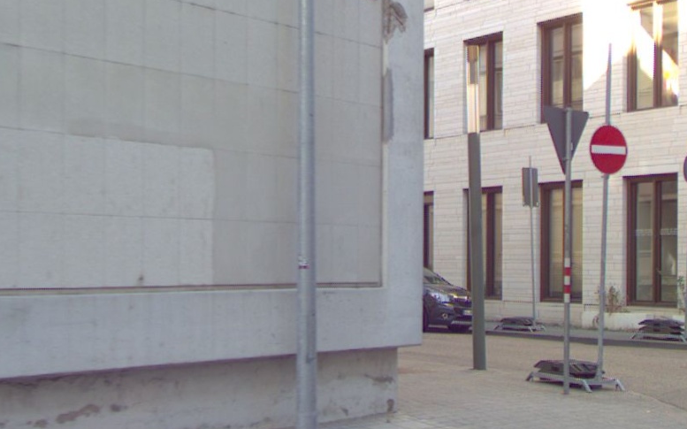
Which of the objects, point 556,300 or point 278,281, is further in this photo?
point 556,300

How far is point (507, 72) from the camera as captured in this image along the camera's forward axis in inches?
956

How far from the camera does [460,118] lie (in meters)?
25.4

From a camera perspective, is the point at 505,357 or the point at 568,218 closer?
the point at 505,357

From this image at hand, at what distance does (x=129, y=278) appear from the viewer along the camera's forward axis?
5.96 m

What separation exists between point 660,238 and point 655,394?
11.6 meters

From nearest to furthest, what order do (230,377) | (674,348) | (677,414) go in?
(230,377) → (677,414) → (674,348)

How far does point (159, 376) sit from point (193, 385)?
0.32 metres

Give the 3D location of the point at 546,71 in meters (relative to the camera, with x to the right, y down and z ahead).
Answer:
(5.27, -3.59, 23.75)

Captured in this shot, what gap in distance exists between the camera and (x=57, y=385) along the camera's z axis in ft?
18.5

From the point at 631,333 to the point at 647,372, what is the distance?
699 centimetres

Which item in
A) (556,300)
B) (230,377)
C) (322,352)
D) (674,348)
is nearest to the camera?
(230,377)

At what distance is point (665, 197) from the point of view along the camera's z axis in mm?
23020

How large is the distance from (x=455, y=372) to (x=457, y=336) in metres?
6.54

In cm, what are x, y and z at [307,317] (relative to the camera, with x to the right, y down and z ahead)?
(-29, 76, 672)

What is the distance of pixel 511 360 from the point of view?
553 inches

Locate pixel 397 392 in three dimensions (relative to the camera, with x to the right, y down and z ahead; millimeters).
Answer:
(553, 1818, 9333)

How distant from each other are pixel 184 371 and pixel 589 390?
18.2 ft

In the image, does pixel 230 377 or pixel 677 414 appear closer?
pixel 230 377

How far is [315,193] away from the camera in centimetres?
697

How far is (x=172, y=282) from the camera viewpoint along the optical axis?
6222 millimetres

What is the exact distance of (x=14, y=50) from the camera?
545 centimetres

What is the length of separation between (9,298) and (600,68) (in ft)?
63.4
